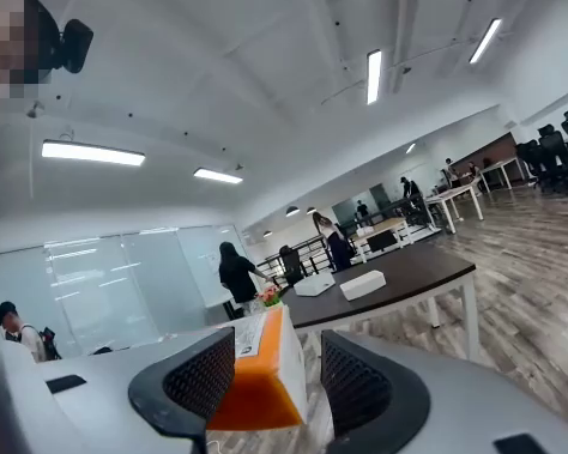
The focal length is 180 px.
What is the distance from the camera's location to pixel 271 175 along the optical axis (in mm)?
4650

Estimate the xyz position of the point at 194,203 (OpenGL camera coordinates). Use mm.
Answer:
(-2144, 603, -4074)

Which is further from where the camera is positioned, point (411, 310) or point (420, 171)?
point (420, 171)

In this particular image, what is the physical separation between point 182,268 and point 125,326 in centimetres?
140.2

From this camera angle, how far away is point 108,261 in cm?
192.7

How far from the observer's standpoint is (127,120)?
1.898 m

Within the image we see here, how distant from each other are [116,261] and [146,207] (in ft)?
4.106

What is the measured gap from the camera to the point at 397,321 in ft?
4.809

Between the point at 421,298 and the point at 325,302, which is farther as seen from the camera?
the point at 325,302

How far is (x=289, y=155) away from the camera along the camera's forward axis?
4435mm

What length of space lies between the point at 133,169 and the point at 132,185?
1.141 feet

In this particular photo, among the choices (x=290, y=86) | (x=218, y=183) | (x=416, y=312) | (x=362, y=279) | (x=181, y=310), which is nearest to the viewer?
(x=362, y=279)

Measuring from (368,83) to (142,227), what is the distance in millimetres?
4259

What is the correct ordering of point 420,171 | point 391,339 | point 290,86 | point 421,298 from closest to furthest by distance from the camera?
point 421,298 < point 391,339 < point 290,86 < point 420,171

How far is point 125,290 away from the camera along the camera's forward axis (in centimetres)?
195.3

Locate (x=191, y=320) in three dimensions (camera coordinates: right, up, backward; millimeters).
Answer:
(-1550, -1555, -2575)

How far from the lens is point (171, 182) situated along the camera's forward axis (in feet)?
11.371

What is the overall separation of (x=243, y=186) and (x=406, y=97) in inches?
185.66

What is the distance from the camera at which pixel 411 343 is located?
111.0cm

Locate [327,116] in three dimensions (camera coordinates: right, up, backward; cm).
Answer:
(106.7, 266.2, -401.4)

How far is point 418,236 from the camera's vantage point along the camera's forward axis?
3.540m

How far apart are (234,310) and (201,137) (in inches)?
131.45

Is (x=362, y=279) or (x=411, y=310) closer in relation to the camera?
(x=362, y=279)
